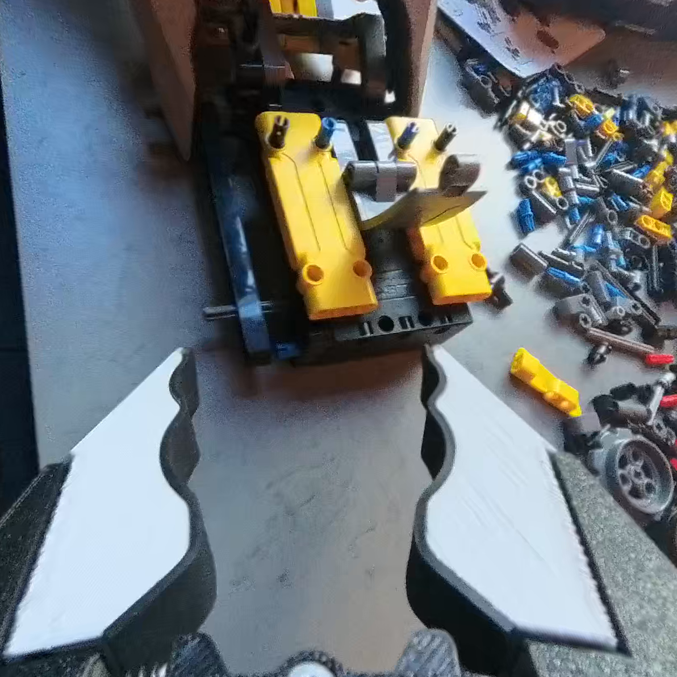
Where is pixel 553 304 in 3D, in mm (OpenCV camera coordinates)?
(100, -12, 227)

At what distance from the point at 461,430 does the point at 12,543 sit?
85 mm

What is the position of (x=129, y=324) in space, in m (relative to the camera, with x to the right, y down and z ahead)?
(-0.070, -0.003, 0.149)

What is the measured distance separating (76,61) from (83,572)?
18.9 cm

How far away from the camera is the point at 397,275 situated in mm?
165

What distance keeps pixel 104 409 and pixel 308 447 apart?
0.07 metres

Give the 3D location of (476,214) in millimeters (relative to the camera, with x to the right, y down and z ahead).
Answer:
(63, -55, 230)

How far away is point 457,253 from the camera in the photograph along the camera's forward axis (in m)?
0.17

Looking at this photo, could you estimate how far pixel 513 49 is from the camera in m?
0.28

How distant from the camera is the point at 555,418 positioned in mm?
201

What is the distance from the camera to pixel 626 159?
0.29 m

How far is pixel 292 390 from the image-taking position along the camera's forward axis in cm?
16.2

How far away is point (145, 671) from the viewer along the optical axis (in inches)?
2.31

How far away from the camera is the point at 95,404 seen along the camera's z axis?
13.6 cm

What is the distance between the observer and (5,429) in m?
0.18

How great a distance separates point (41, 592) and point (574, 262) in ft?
0.80

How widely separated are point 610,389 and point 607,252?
0.07 metres

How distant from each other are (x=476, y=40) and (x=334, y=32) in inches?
4.02
